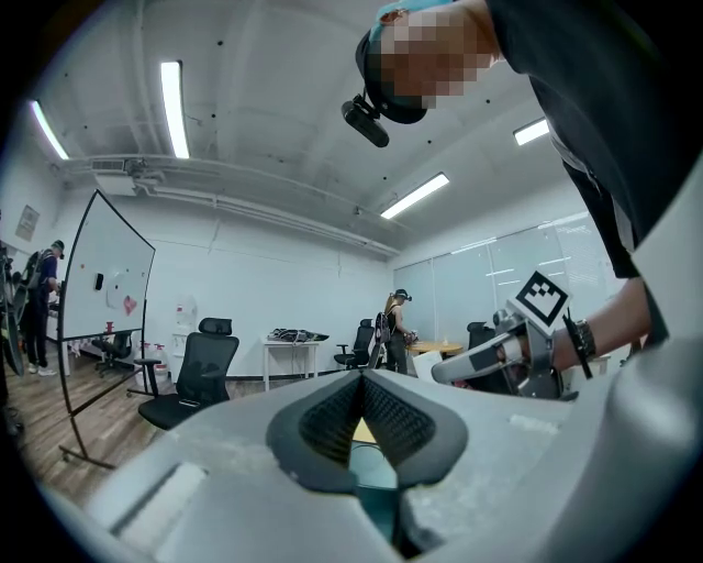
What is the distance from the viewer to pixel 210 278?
6.711ft

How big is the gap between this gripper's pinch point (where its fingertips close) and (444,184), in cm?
238.5

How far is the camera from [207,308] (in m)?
1.954

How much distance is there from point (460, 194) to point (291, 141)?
2996 mm

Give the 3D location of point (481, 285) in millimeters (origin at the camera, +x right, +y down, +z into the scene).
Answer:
(1910, 12, 2179)

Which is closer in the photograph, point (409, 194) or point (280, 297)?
point (409, 194)

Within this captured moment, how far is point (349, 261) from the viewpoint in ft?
11.466

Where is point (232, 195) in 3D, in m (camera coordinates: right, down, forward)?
(-2.234, -1.612, 2.360)

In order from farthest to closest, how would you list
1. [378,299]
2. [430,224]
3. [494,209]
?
[378,299]
[430,224]
[494,209]

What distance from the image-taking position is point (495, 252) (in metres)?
2.029

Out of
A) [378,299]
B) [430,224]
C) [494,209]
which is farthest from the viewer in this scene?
[378,299]

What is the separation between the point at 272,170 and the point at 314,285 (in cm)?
225.3

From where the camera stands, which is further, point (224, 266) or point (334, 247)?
point (334, 247)

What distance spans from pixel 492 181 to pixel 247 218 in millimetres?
4244

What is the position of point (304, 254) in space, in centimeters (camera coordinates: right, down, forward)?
(-96.1, -55.9, 298.4)

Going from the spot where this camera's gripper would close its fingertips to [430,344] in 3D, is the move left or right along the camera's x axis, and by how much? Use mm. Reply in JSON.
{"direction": "right", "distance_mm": 1133}

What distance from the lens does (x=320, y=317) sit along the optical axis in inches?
115.69

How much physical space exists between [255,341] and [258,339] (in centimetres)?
6.2

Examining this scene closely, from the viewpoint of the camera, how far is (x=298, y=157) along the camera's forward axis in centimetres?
225.5

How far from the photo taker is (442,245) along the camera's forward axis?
9.355 ft

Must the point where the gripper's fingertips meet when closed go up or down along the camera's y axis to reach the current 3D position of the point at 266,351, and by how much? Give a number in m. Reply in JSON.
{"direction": "down", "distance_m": 0.851}

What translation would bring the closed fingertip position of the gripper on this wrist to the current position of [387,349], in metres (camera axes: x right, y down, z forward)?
(0.431, 0.868, 2.141)

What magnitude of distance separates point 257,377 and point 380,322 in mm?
2124

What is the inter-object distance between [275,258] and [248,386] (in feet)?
6.768

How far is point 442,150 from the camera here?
6.213ft

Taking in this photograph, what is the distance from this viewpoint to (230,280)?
7.264ft
